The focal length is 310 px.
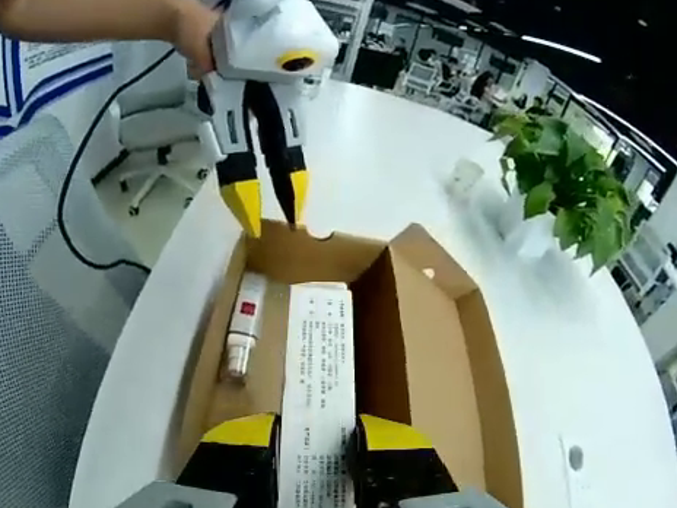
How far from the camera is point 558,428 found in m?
0.306

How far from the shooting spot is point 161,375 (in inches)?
9.61

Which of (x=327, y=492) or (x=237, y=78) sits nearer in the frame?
(x=327, y=492)

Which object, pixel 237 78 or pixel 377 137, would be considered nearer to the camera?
pixel 237 78

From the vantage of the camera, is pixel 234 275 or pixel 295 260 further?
pixel 295 260

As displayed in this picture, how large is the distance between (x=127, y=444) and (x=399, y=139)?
0.948m

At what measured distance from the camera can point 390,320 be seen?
0.276 metres

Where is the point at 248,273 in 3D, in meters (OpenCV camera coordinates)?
(-0.099, 0.022, 0.333)

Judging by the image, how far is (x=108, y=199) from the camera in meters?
1.417

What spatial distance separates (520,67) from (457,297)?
6.391 m

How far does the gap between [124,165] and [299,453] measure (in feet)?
7.128

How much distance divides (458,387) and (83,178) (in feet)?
1.494

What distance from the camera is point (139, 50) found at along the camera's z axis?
45.83 inches

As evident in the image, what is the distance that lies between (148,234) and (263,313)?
1.327 m

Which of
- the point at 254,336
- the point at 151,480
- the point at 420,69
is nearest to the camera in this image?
the point at 151,480

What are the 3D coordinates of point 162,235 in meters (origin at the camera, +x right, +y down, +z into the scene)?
(-0.859, -0.100, 1.346)

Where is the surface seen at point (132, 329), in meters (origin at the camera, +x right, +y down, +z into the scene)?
(-0.218, 0.078, 0.268)

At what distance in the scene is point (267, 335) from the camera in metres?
0.310

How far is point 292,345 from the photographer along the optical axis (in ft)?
0.378

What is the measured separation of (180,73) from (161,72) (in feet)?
0.385

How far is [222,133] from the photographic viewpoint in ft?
0.642

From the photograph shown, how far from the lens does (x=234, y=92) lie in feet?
0.639

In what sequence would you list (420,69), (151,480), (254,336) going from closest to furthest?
(151,480), (254,336), (420,69)
